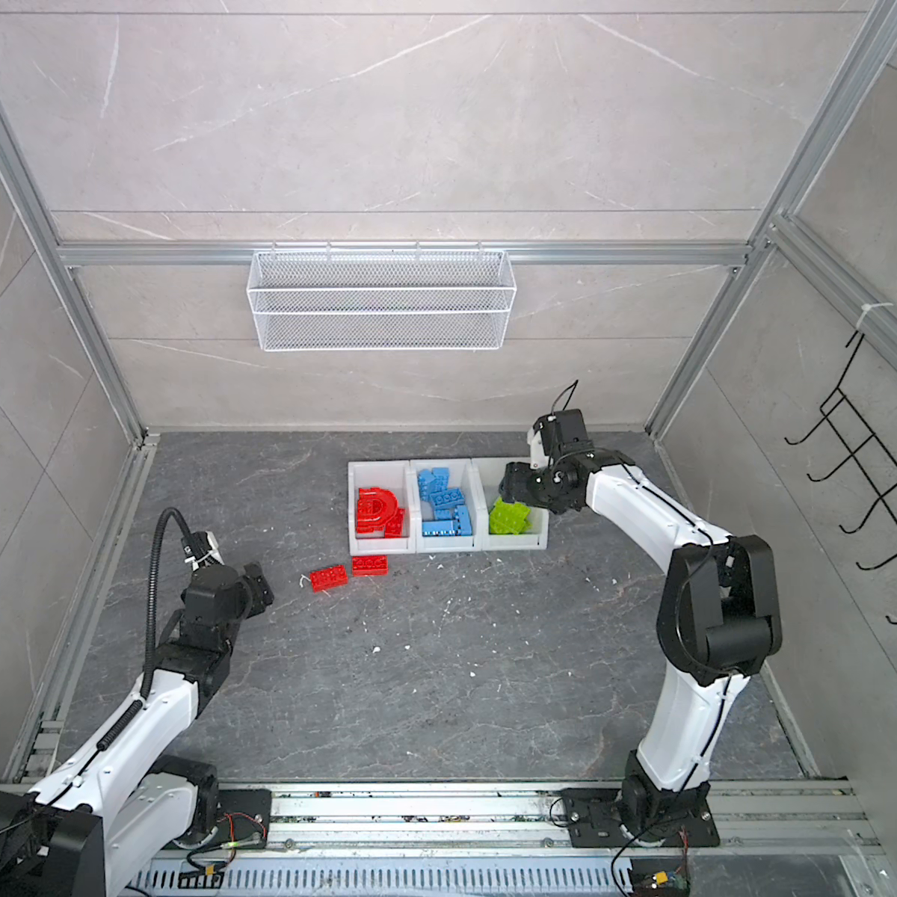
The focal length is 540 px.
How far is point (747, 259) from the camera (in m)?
0.94
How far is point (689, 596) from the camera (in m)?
0.51
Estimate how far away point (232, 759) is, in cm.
80.7
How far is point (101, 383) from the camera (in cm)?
112.2
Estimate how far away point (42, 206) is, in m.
0.87
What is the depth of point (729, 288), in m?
0.99
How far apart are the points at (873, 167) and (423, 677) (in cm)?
97.0
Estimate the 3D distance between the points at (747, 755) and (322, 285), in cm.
99.0
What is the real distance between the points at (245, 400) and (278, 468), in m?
0.17
